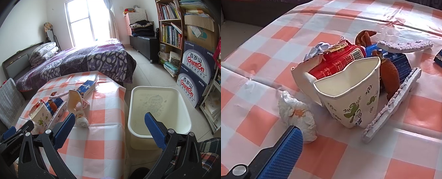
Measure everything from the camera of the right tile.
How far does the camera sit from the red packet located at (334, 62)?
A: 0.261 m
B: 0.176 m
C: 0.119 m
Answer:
A
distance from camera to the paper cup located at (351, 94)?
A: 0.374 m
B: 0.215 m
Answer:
B
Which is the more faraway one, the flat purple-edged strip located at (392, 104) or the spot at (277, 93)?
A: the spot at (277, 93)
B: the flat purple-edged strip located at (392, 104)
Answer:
A
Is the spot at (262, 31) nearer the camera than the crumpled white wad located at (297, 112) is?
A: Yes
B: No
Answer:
B
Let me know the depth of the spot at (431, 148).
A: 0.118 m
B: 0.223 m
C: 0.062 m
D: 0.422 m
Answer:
B
